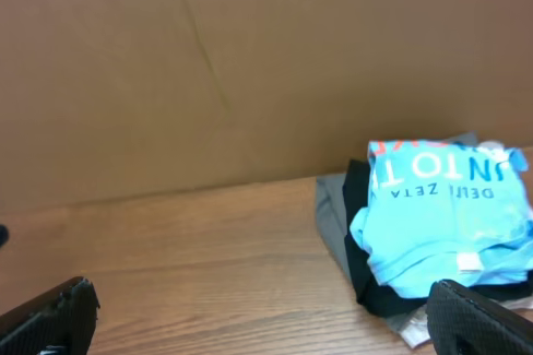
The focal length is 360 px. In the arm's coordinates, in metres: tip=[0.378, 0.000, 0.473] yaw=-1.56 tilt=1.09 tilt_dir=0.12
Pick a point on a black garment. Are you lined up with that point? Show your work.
Black garment: at (377, 296)
Spot straight below the gripper: below the image
Gap right in the image ≈ 0.070 m
Gap up in the image ≈ 0.118 m
Image right, in the arm's axes = (cos(yaw), sin(yaw)) = (cos(-1.56), sin(-1.56)) = (0.011, -1.000)
Image up, in the arm's axes = (-sin(yaw), cos(yaw)) = (1.000, 0.011)
Move = gap right × image right + gap up × image up = 0.070 × (0.011, -1.000) + 0.118 × (1.000, 0.011) = (0.119, -0.069) m
Target = tip + move = (0.378, 0.000) + (0.119, -0.069) = (0.497, -0.069) m
Length of the move = √(0.119² + (-0.069)²) = 0.138 m
Lined up (within 0.02 m)? 0.138 ≥ 0.02, so no
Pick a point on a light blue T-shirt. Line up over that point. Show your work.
Light blue T-shirt: at (447, 212)
Spot straight below the gripper: below the image
Gap right in the image ≈ 0.168 m
Gap up in the image ≈ 0.199 m
Image right, in the arm's axes = (cos(yaw), sin(yaw)) = (cos(-1.56), sin(-1.56)) = (0.011, -1.000)
Image up, in the arm's axes = (-sin(yaw), cos(yaw)) = (1.000, 0.011)
Move = gap right × image right + gap up × image up = 0.168 × (0.011, -1.000) + 0.199 × (1.000, 0.011) = (0.201, -0.166) m
Target = tip + move = (0.378, 0.000) + (0.201, -0.166) = (0.579, -0.166) m
Length of the move = √(0.201² + (-0.166)²) = 0.261 m
Already lined up (within 0.02 m)? 0.261 ≥ 0.02, so no
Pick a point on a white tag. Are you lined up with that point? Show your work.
White tag: at (469, 262)
Spot straight below the gripper: below the image
Gap right in the image ≈ 0.176 m
Gap up in the image ≈ 0.136 m
Image right, in the arm's axes = (cos(yaw), sin(yaw)) = (cos(-1.56), sin(-1.56)) = (0.011, -1.000)
Image up, in the arm's axes = (-sin(yaw), cos(yaw)) = (1.000, 0.011)
Move = gap right × image right + gap up × image up = 0.176 × (0.011, -1.000) + 0.136 × (1.000, 0.011) = (0.138, -0.175) m
Target = tip + move = (0.378, 0.000) + (0.138, -0.175) = (0.516, -0.175) m
Length of the move = √(0.138² + (-0.175)²) = 0.223 m
Lined up (within 0.02 m)? 0.223 ≥ 0.02, so no
